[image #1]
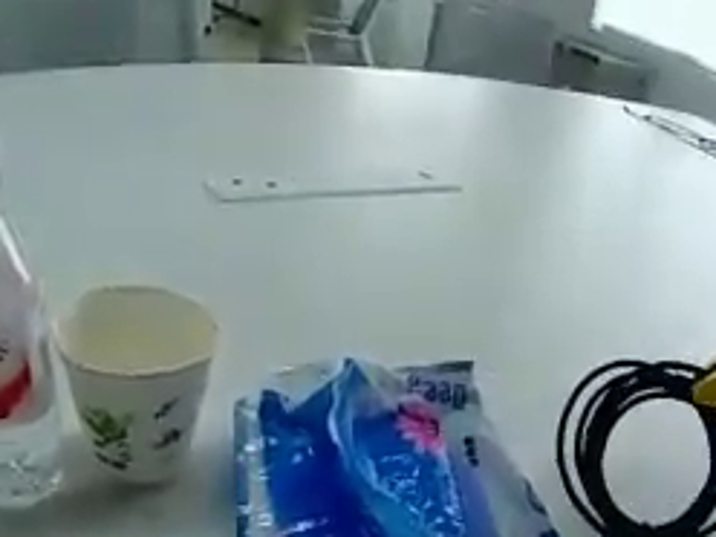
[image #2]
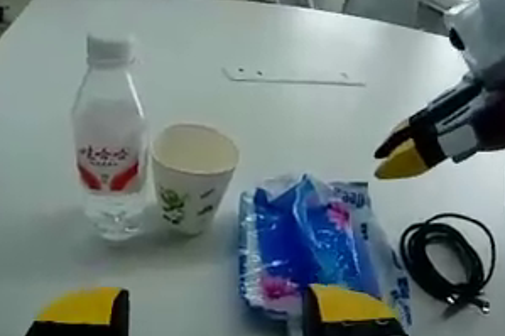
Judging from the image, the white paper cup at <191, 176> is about 3.9 inches long.
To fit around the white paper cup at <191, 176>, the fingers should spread 2.4 inches.
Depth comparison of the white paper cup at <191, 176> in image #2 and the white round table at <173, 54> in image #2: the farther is the white round table.
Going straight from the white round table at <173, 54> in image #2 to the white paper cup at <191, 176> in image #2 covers 17.1 inches.
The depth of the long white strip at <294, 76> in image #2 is 25.4 inches.
